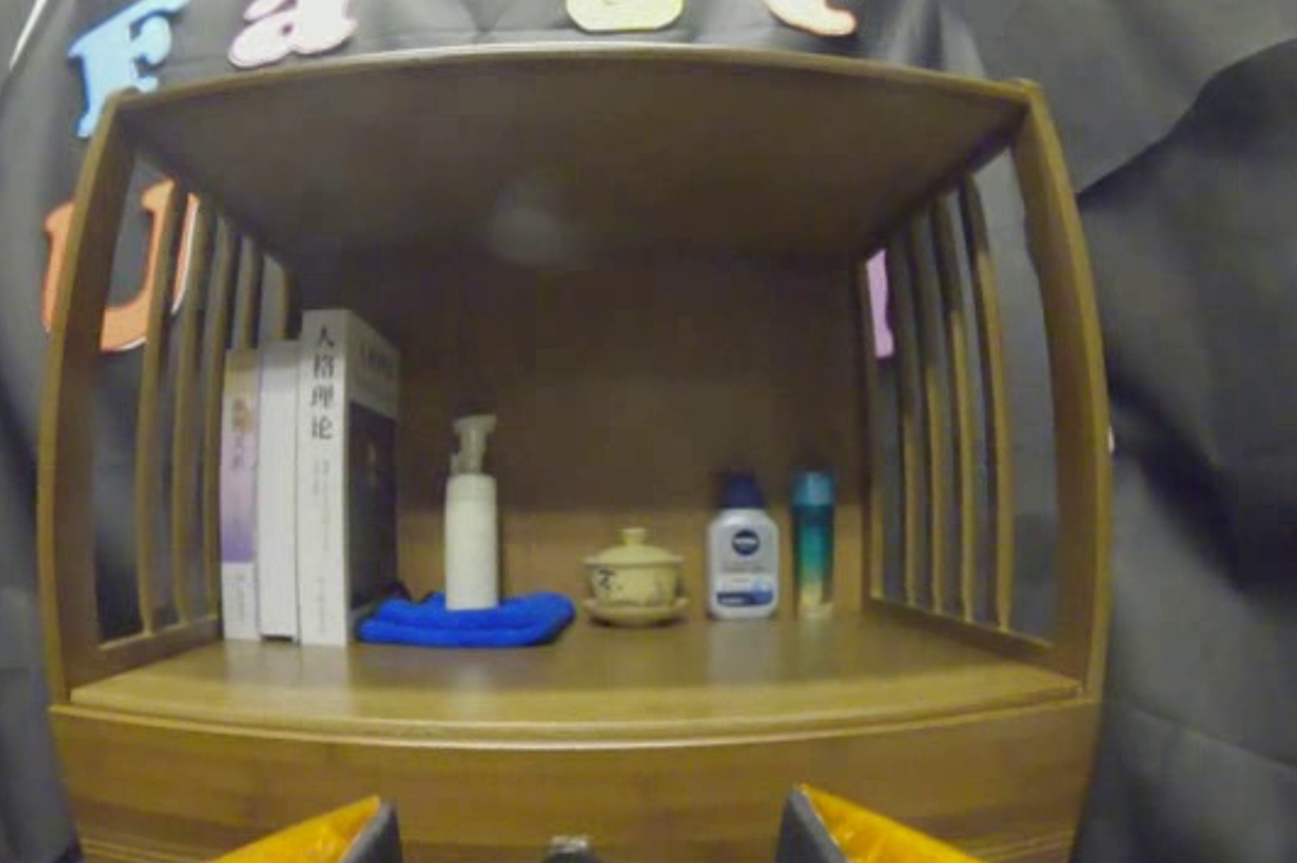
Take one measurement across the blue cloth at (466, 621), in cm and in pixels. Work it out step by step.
Real span ≈ 15.2 cm
Edges: (359, 624), (568, 619)
Apparent span = √((568 − 359)² + (624 − 619)²) = 209 px
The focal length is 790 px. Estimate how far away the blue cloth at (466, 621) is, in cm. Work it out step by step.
Depth = focal length × real span ÷ apparent span = 790 × 15.2 ÷ 209 = 57.5 cm
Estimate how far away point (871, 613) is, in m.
0.652
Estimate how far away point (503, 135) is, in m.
0.452
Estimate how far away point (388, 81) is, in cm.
37.2
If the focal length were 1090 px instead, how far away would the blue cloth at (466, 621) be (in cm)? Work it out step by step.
Depth = focal length × real span ÷ apparent span = 1090 × 15.2 ÷ 209 = 79.3 cm
